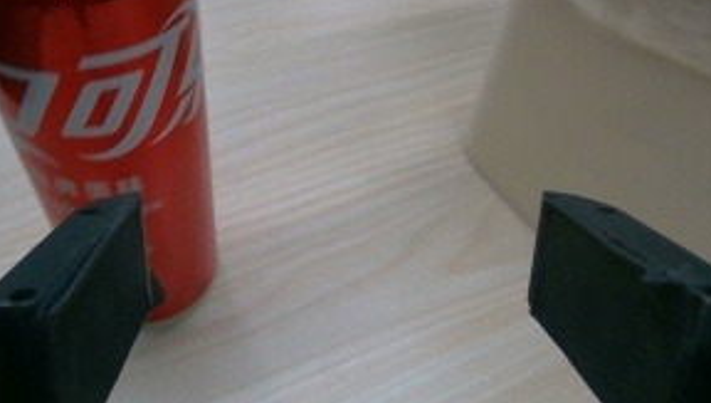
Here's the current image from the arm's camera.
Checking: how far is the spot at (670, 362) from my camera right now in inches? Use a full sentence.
The distance from the camera to the spot at (670, 362) is 2.9 in.
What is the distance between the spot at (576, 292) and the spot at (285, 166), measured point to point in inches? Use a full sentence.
A straight line from the spot at (576, 292) to the spot at (285, 166) would be 7.5 in long.
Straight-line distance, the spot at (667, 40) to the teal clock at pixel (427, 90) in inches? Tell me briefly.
No teal clock in view, so I can't say.
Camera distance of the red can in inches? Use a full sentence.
The red can appears at a camera distance of 4.6 in.
